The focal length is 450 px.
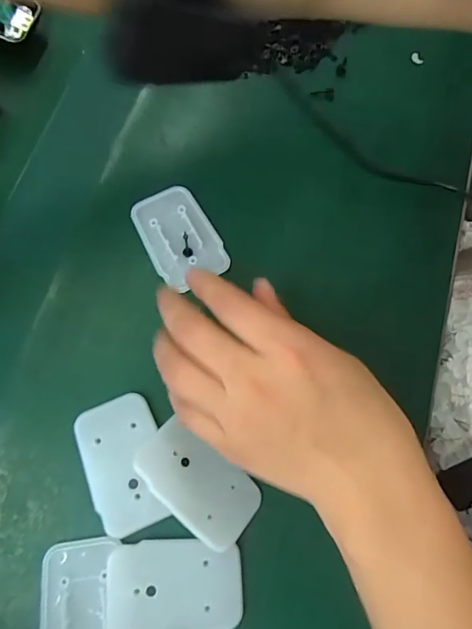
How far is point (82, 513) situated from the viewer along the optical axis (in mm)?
256

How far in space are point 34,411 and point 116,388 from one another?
0.047m

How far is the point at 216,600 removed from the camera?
24.5 centimetres

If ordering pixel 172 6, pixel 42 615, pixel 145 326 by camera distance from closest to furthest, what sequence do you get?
pixel 172 6, pixel 42 615, pixel 145 326

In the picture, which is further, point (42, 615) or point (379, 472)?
point (42, 615)

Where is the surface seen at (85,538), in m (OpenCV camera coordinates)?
(-0.081, 0.120, 0.251)

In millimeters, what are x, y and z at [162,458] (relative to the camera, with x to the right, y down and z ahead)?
(-40, 79, 254)

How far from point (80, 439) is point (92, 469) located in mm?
17

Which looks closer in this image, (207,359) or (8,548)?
(207,359)

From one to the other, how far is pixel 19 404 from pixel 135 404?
0.218 ft

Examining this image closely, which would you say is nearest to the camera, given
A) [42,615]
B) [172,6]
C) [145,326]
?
[172,6]

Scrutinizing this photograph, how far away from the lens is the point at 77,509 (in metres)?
0.256

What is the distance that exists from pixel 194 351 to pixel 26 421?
0.404 feet

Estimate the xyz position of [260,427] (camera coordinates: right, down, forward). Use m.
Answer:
(0.011, 0.049, 0.201)

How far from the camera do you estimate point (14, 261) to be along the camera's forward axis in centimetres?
29.2

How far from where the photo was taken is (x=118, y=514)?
9.83 inches

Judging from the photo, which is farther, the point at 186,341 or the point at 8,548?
the point at 8,548

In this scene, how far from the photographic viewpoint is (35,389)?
0.269 meters

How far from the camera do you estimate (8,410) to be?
0.263 metres

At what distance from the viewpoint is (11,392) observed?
265 millimetres

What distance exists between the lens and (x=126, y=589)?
24.4cm

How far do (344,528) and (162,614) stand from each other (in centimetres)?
10.9

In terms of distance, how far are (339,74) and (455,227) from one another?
0.148 metres
